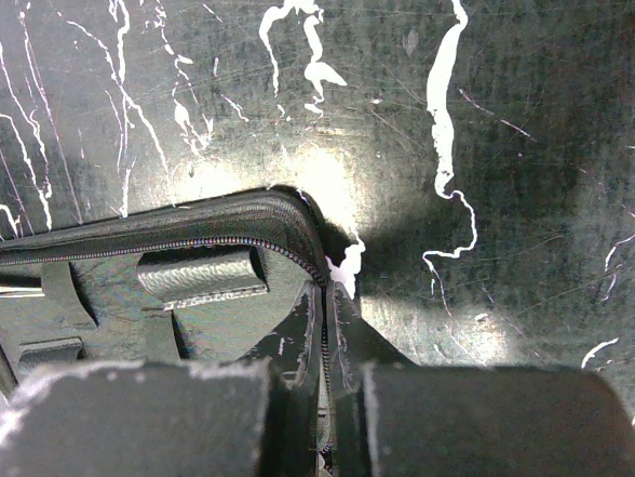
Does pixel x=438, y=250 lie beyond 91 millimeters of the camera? yes
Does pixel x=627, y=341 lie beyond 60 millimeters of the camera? yes
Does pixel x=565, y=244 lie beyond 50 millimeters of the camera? yes
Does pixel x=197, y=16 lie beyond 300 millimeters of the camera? no
